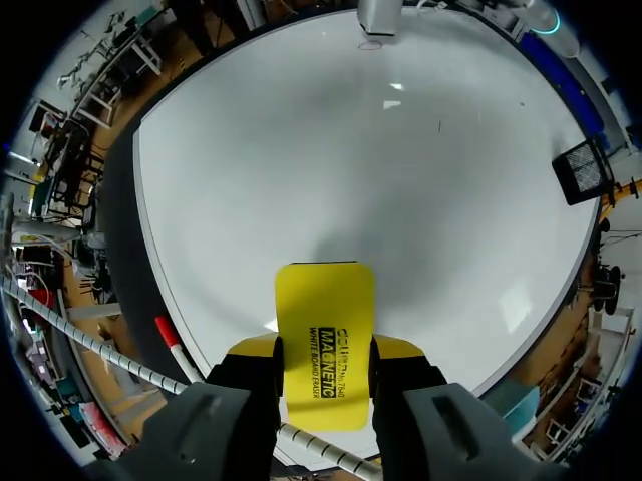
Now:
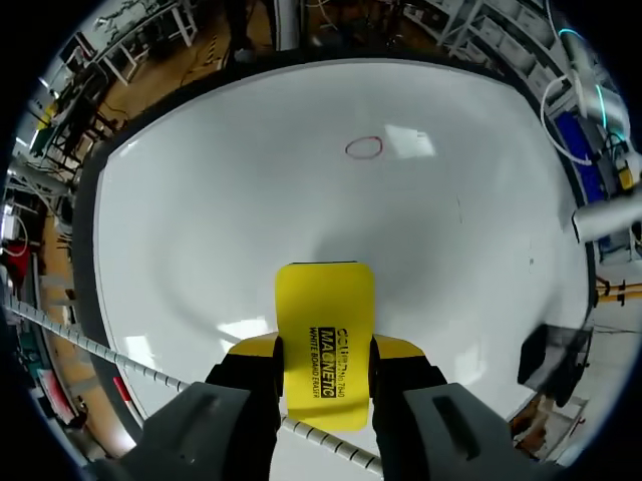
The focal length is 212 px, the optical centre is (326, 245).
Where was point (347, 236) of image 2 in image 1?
[382, 80]
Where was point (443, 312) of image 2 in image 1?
[472, 120]
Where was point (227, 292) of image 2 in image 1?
[302, 126]
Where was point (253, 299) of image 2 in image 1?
[327, 123]
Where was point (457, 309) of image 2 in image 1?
[481, 119]
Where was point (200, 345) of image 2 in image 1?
[279, 182]
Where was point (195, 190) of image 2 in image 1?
[253, 86]
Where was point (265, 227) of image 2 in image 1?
[322, 85]
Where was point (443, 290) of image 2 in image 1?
[463, 106]
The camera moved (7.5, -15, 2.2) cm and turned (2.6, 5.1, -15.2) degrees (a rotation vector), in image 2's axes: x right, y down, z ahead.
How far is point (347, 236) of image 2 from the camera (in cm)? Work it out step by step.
In image 1: (382, 80)
Lens distortion: too large to triangulate
Depth by eye ~ 17.3 cm
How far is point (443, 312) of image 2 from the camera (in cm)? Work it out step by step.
In image 1: (472, 120)
Lens distortion: too large to triangulate
Depth by eye ~ 16.6 cm
